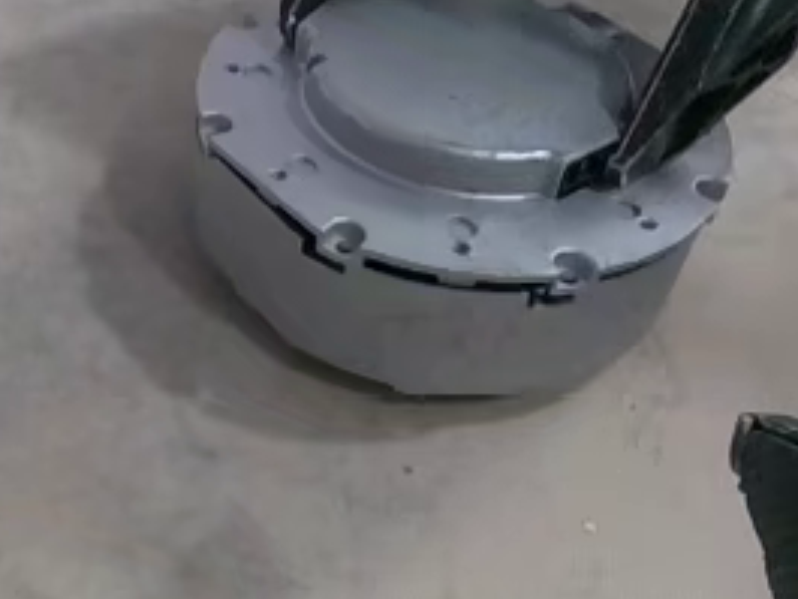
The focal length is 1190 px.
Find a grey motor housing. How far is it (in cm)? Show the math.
Location: (389, 155)
Endpoints: (197, 188), (727, 188)
Apparent size = 727 - 197 = 530 px
True size ≈ 8.8 cm
Depth = focal length * true size / apparent size = 1190 * 8.8 / 530 = 19.8 cm
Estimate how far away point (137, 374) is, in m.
0.205
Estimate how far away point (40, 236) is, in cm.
22.5
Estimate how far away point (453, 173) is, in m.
0.186
